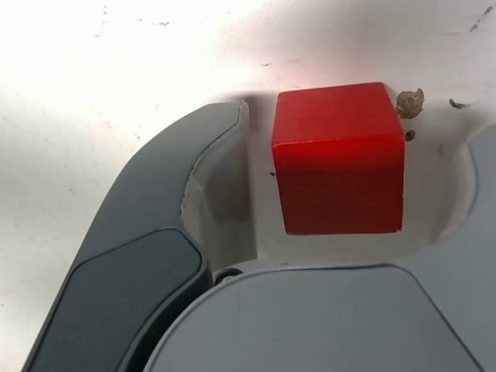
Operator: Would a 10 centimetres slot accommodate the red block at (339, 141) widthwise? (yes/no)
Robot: yes
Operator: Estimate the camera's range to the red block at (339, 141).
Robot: It's roughly 118 millimetres from the lens.
